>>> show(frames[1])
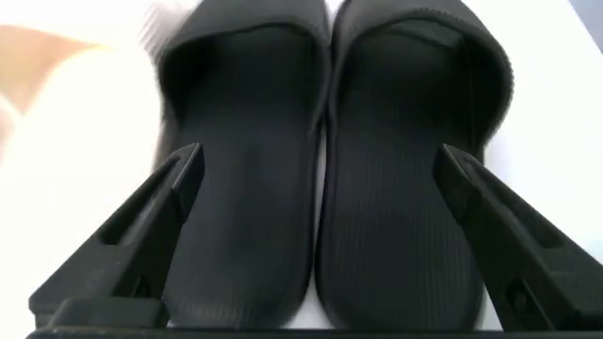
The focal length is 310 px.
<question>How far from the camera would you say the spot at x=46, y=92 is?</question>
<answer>Around 10.0 inches.</answer>
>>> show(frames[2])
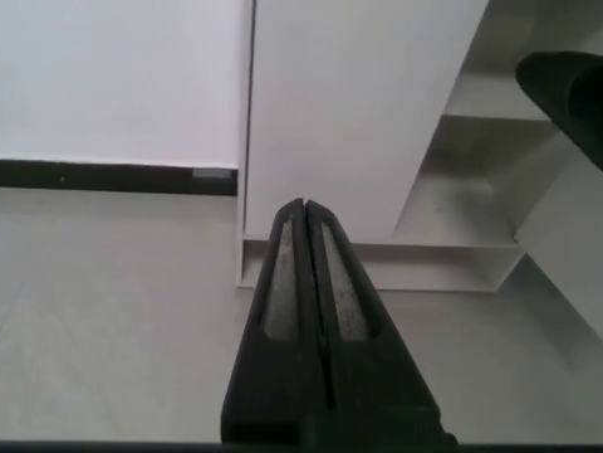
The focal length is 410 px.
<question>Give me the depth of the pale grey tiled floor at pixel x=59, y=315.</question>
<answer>The depth is 22.8 inches.</answer>
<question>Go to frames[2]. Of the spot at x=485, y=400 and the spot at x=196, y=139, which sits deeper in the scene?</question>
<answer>Looks like the spot at x=196, y=139.</answer>
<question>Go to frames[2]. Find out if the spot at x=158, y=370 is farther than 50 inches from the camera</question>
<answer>No</answer>
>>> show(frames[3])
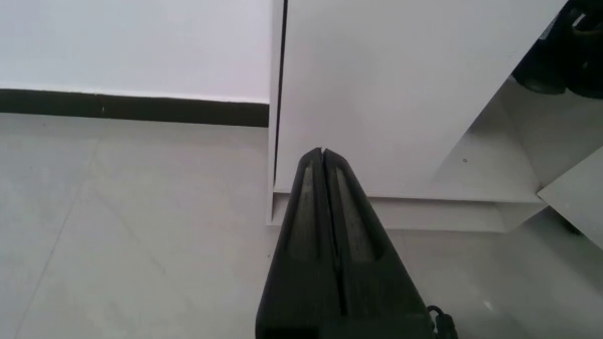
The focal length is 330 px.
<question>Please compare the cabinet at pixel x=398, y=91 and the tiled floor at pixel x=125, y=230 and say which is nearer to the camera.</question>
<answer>The cabinet is closest.</answer>
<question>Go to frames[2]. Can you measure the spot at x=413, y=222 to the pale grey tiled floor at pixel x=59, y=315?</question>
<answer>Straight line: 22.1 inches.</answer>
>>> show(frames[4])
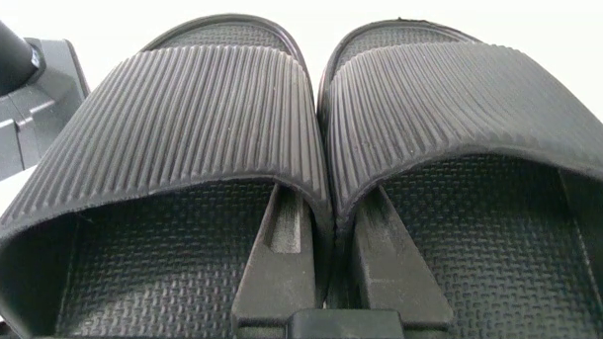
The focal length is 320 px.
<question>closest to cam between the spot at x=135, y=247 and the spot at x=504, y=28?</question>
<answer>The closer one is the spot at x=135, y=247.</answer>
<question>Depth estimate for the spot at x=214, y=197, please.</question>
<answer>It's 4.5 inches away.</answer>
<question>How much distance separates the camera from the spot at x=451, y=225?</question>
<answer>Depth: 4.5 inches.</answer>
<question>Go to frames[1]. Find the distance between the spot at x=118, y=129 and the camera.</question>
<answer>9.3 inches.</answer>
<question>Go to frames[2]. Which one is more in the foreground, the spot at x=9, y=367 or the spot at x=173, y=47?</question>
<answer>The spot at x=9, y=367 is closer to the camera.</answer>
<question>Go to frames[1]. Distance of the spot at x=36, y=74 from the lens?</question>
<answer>10.1 inches, roughly.</answer>
